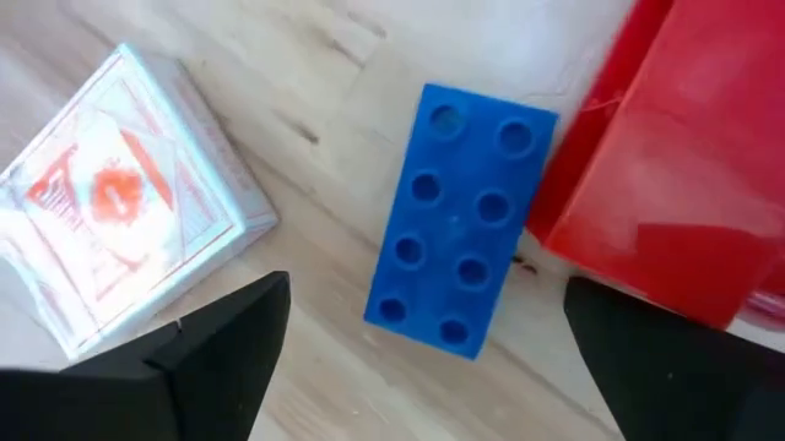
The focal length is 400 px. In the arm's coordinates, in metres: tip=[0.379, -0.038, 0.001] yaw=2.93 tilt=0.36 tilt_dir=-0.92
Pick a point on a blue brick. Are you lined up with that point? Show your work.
Blue brick: pixel (464, 221)
Where the gripper would land: (430, 289)
Offset right in the picture ≈ 0.009 m
Offset up in the picture ≈ 0.020 m
Picture right, in the arm's axes = (cos(yaw), sin(yaw)) = (cos(2.93), sin(2.93)) = (-0.978, 0.210)
Picture up, in the arm's axes = (-sin(yaw), cos(yaw)) = (-0.210, -0.978)
Move = offset right × picture right + offset up × picture up = 0.009 × (-0.978, 0.210) + 0.020 × (-0.210, -0.978) = (-0.013, -0.018) m
Target = tip + move = (0.379, -0.038) + (-0.013, -0.018) = (0.366, -0.056) m
Length of the move = √((-0.013)² + (-0.018)²) = 0.022 m
Lined up (within 0.02 m)? 0.022 ≥ 0.02, so no
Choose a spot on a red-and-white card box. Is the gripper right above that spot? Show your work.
Red-and-white card box: pixel (117, 210)
Where the gripper would land: (430, 289)
Offset right in the picture ≈ -0.099 m
Offset up in the picture ≈ 0.020 m
Picture right, in the arm's axes = (cos(yaw), sin(yaw)) = (cos(2.93), sin(2.93)) = (-0.978, 0.210)
Picture up, in the arm's axes = (-sin(yaw), cos(yaw)) = (-0.210, -0.978)
Move = offset right × picture right + offset up × picture up = -0.099 × (-0.978, 0.210) + 0.020 × (-0.210, -0.978) = (0.093, -0.040) m
Target = tip + move = (0.379, -0.038) + (0.093, -0.040) = (0.472, -0.078) m
Length of the move = √(0.093² + (-0.040)²) = 0.101 m
Lined up (within 0.02 m)? 0.101 ≥ 0.02, so no
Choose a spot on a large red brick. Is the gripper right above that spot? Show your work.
Large red brick: pixel (687, 172)
Where the gripper would land: (430, 289)
Offset right in the picture ≈ 0.050 m
Offset up in the picture ≈ 0.032 m
Picture right, in the arm's axes = (cos(yaw), sin(yaw)) = (cos(2.93), sin(2.93)) = (-0.978, 0.210)
Picture up, in the arm's axes = (-sin(yaw), cos(yaw)) = (-0.210, -0.978)
Move = offset right × picture right + offset up × picture up = 0.050 × (-0.978, 0.210) + 0.032 × (-0.210, -0.978) = (-0.056, -0.021) m
Target = tip + move = (0.379, -0.038) + (-0.056, -0.021) = (0.323, -0.059) m
Length of the move = √((-0.056)² + (-0.021)²) = 0.060 m
Lined up (within 0.02 m)? 0.060 ≥ 0.02, so no
